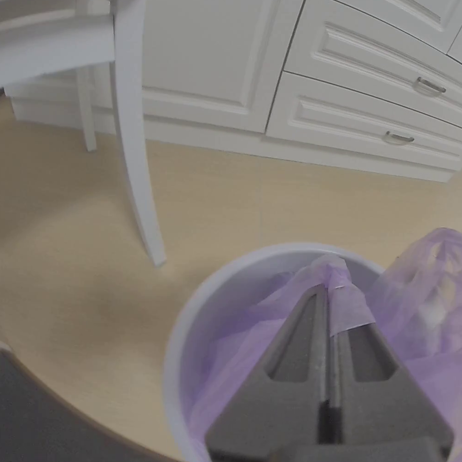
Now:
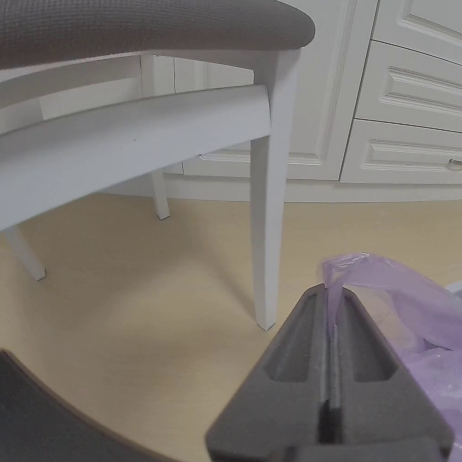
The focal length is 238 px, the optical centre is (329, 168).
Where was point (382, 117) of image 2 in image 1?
[314, 74]
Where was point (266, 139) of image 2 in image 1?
[113, 65]
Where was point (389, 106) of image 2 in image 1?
[322, 63]
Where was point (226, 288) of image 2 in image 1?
[128, 222]
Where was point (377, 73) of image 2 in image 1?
[311, 26]
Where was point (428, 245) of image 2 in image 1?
[345, 213]
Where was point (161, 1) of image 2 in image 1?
moved
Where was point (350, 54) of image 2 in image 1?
[285, 3]
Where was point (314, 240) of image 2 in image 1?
[227, 189]
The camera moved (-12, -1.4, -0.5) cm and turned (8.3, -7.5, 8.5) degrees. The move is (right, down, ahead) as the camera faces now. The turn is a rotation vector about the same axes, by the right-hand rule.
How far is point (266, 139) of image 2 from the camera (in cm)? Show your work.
In image 1: (113, 65)
Lens distortion: too large to triangulate
Depth by eye ≈ 18.8 cm
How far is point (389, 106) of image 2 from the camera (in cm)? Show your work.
In image 1: (322, 63)
Lens distortion: too large to triangulate
Depth by eye ≈ 56.1 cm
